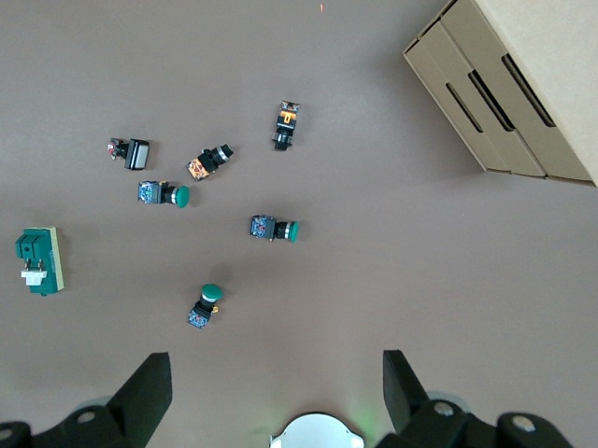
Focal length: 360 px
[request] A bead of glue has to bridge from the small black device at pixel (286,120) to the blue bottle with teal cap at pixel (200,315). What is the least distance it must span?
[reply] 26.7 cm
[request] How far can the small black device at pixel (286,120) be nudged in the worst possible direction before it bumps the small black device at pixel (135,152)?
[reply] 20.8 cm
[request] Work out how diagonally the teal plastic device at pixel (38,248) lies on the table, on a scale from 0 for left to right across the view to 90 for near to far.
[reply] 90°
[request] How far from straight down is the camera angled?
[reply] 12°
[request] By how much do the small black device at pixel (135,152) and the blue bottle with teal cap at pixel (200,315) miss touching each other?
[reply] 22.8 cm
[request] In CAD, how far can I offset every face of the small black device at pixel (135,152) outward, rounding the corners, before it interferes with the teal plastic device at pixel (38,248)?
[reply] 17.3 cm
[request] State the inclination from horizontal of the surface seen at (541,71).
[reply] 1°
